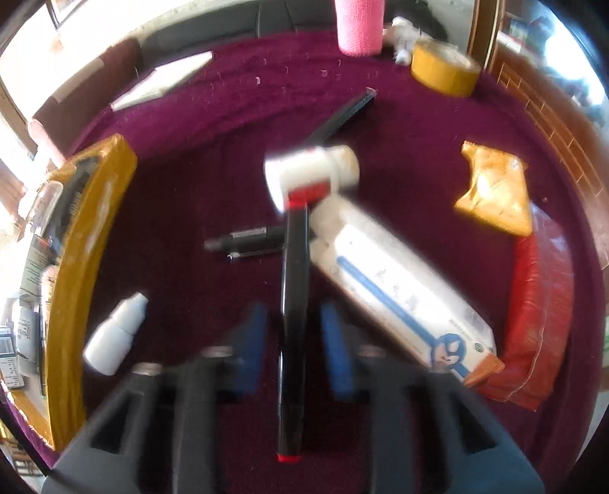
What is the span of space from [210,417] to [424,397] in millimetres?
63

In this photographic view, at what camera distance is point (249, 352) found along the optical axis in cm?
7.6

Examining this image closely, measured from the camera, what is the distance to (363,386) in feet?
0.197

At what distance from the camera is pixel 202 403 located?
0.164ft

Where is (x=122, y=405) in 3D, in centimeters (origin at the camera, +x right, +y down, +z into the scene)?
(-5.3, 4.7, 4.6)

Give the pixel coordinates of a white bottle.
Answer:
(312, 174)

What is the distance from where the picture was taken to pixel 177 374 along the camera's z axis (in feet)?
0.205

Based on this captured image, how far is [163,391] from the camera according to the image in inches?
2.18

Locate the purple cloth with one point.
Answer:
[228,114]

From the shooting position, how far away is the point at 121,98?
34.4 cm

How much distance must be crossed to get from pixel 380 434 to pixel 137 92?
2.034 feet

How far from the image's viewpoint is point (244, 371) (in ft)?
0.225

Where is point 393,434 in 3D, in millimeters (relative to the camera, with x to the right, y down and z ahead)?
(24, 44, 40)

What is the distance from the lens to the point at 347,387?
0.202 feet

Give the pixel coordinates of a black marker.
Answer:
(293,304)
